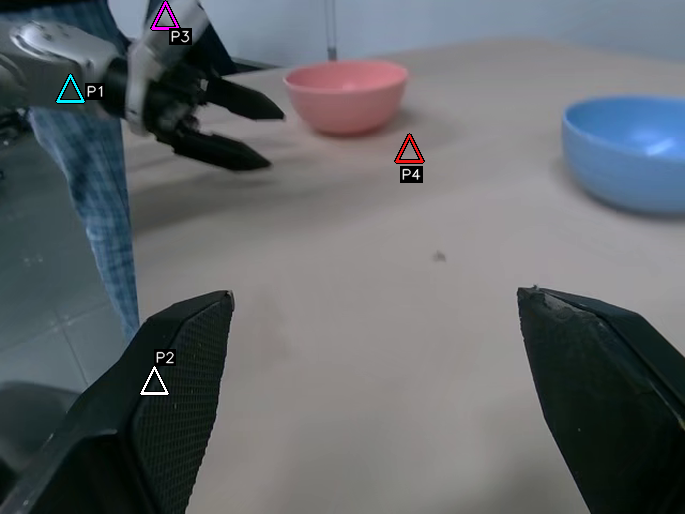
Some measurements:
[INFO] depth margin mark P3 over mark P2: 22.5 centimeters
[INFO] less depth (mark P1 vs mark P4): Mark P1
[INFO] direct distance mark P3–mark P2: 30.4 centimeters
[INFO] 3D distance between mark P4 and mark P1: 28.9 centimeters
